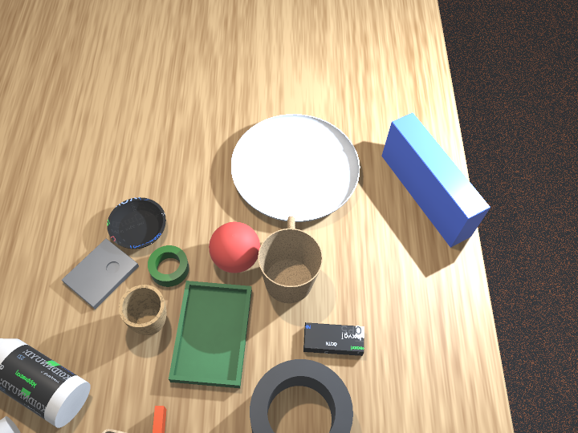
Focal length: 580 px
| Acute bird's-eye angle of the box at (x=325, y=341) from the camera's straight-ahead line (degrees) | 90 |
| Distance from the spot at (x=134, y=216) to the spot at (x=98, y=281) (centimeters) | 10.6 |
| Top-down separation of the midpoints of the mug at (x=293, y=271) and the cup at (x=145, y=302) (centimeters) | 18.6 |
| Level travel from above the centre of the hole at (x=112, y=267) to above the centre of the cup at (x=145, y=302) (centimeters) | 8.9 |
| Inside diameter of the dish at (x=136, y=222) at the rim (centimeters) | 7.1 |
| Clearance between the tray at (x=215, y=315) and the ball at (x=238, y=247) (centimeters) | 1.5 |
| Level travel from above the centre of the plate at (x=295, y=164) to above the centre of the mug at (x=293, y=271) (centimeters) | 17.1 |
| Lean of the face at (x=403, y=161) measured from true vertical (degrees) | 0 |
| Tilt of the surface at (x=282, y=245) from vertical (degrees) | 6 |
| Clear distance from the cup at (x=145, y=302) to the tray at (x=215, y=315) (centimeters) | 1.6 |
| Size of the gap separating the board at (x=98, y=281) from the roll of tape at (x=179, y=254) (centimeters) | 1.5 |
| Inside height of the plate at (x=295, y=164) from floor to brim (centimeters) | 2.1 |
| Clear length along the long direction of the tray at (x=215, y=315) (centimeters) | 11.6 |
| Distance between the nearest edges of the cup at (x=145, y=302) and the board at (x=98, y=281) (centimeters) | 4.3 |
